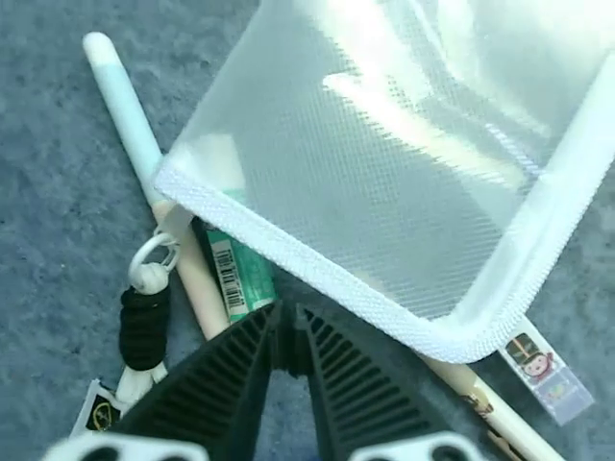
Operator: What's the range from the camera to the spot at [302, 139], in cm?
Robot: 17.2 centimetres
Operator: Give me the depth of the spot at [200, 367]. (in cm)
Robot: 9.6 centimetres
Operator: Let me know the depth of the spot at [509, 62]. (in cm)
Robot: 17.1 centimetres
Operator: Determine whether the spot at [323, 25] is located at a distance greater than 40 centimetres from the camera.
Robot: no
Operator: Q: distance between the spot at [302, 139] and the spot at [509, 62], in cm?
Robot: 8.7 centimetres
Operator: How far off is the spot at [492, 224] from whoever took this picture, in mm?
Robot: 171 millimetres
